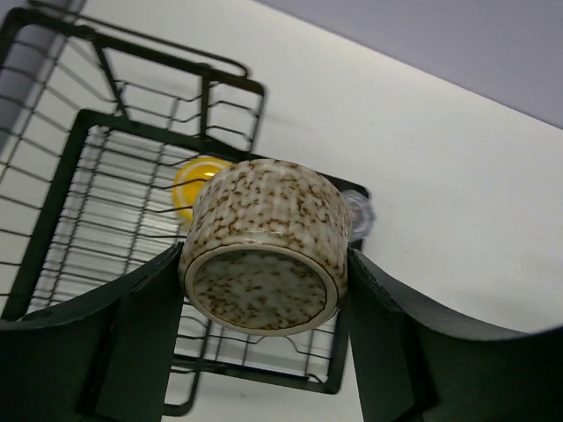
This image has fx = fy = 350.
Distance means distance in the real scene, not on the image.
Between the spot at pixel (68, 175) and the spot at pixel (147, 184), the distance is 10 centimeters.
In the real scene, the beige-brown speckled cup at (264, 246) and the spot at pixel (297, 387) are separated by 39 centimeters, point to point.
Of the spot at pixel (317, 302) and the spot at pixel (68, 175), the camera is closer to the spot at pixel (317, 302).
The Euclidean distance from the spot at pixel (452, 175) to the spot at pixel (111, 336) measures 66 centimeters.
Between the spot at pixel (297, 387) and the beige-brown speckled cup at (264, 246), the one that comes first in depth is the beige-brown speckled cup at (264, 246).
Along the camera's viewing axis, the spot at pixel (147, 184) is 49 centimeters out.
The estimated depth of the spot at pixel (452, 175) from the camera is 63 centimeters.
